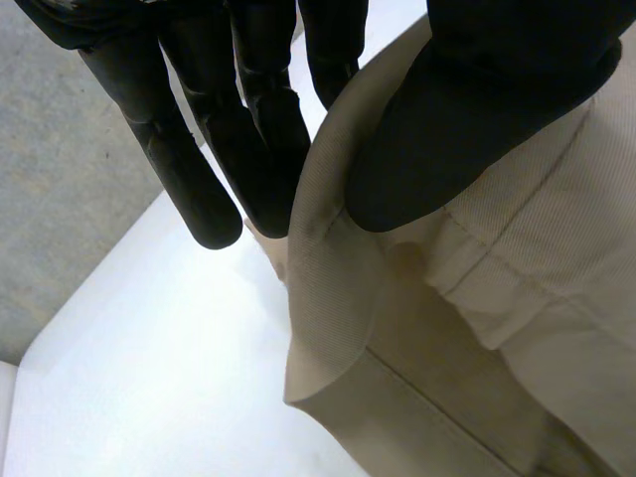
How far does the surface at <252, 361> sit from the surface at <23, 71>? About 53.9cm
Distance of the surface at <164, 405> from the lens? About 31.7cm
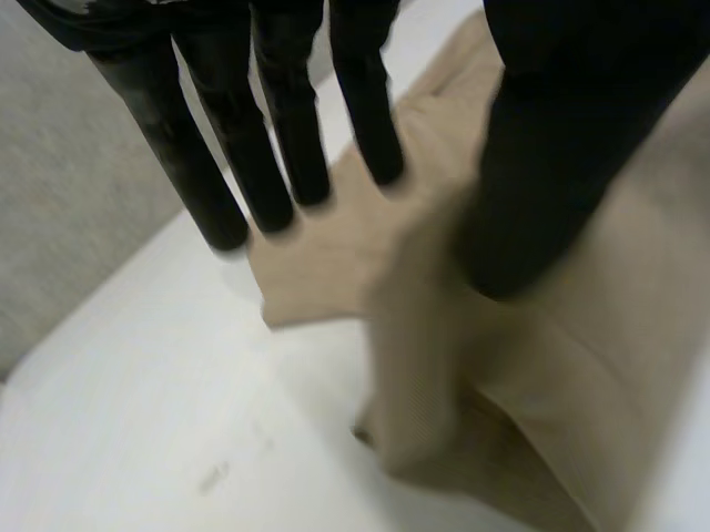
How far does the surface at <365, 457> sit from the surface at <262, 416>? About 10.1cm
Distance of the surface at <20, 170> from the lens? About 65.2cm
